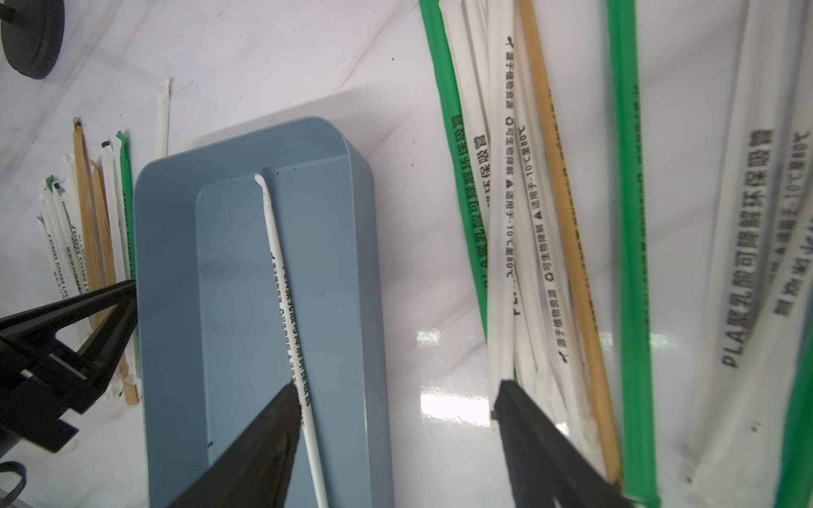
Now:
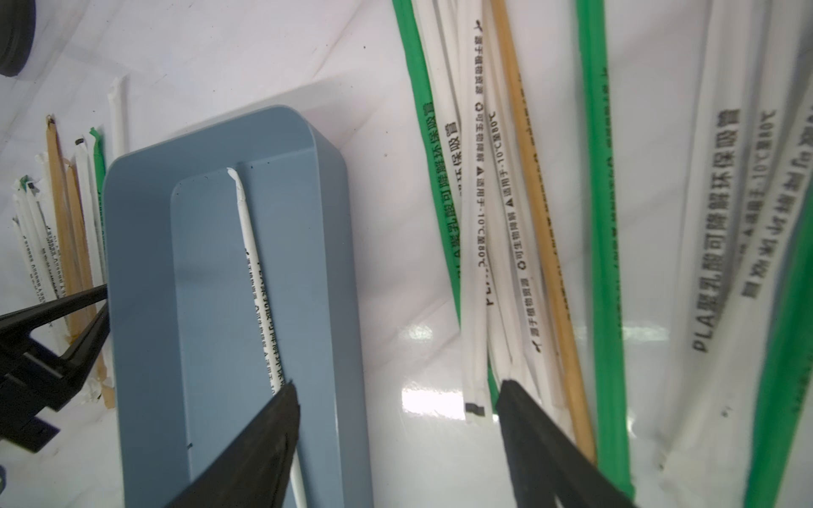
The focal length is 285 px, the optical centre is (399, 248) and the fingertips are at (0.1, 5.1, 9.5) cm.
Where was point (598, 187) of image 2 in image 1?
[628, 202]
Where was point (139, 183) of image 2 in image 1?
[167, 188]
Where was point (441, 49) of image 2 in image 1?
[471, 64]
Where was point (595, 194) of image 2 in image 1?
[625, 208]
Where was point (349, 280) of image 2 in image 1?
[374, 287]
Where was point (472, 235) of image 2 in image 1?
[501, 246]
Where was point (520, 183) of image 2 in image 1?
[548, 196]
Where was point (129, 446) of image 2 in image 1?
[154, 442]
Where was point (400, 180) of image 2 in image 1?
[427, 190]
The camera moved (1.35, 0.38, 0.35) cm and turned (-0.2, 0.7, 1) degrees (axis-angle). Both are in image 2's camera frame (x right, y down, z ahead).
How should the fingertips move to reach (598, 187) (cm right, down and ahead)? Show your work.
Match in image 1: (628, 202)
Lens distortion: small
Without the rotation = (628, 202) rotated by (0.2, -0.7, -1) degrees = (622, 198)
Parallax in x = 622 - 598 = 24 px
Pixels from centre = 622 - 399 = 223 px
Depth = (focal length * move right - pixels from centre * move ahead) / parallax = (285 * 1.35 - 223 * 0.35) / 24 = (384.75 - 78.05) / 24 = 306.7 / 24 = 12.8 cm
Right of the camera ≈ 9.0 cm
Down from the camera ≈ -2.5 cm
Offset = (right, down, depth) - fingertips = (9.0, -2.5, 12.8) - (0.1, 5.1, 9.5) = (8.9, -7.6, 3.3) cm
Is that point where the fingertips would close? no
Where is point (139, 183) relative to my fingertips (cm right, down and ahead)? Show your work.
Match in image 1: (167, 188)
Lens distortion: small
Without the rotation = (167, 188) rotated by (0.2, -0.7, -1) degrees = (160, 190)
Parallax in x = 160 - 139 = 21 px
Pixels from centre = 160 - 399 = -239 px
Depth = (focal length * move right - pixels from centre * move ahead) / parallax = (285 * 1.35 - (-239) * 0.35) / 21 = (384.75 - (-83.65)) / 21 = 468.4 / 21 = 22.3 cm
Right of the camera ≈ -20.4 cm
Down from the camera ≈ -4.7 cm
Offset = (right, down, depth) - fingertips = (-20.4, -4.7, 22.3) - (0.1, 5.1, 9.5) = (-20.5, -9.8, 12.8) cm
Is that point where the fingertips would close? no
